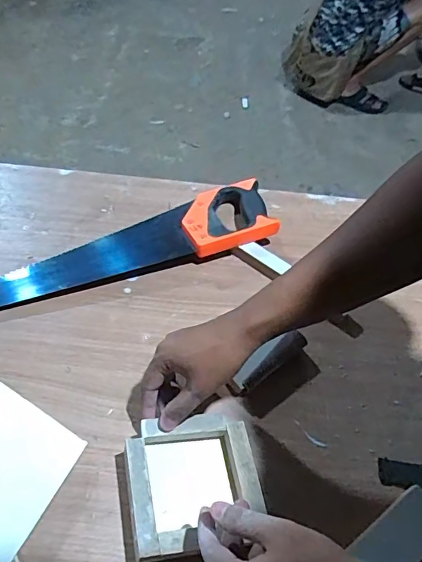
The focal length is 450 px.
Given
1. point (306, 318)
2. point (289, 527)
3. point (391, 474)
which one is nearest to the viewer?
point (289, 527)

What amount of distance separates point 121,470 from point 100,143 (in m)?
1.839

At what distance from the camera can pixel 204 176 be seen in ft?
6.886

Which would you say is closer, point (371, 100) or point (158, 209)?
point (158, 209)

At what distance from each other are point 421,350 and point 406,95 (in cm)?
222.7

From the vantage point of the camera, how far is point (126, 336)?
21.51 inches

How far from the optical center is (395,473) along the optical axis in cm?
48.7

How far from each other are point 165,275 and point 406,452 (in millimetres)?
351

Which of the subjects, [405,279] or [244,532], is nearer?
[244,532]

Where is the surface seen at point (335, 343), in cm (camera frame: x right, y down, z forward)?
(14.8, 8.3, 58.5)

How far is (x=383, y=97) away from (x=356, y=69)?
230mm

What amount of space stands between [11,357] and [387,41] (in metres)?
2.278

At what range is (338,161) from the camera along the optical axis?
213.9cm

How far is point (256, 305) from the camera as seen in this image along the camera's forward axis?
1.404 ft

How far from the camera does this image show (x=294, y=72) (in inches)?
88.38

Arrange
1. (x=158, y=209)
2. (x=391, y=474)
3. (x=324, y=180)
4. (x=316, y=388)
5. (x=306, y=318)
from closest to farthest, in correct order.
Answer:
(x=306, y=318) → (x=391, y=474) → (x=316, y=388) → (x=158, y=209) → (x=324, y=180)

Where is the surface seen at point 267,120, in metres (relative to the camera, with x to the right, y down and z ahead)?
(0.244, -0.743, 2.296)

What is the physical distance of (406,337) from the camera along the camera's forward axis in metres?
0.607

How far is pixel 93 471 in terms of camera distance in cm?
44.0

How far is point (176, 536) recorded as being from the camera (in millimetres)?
380

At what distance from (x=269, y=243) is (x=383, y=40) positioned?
76.25 inches

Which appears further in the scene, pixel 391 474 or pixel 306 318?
pixel 391 474

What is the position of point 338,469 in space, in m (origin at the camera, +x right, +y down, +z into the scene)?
(0.130, 0.201, 0.482)
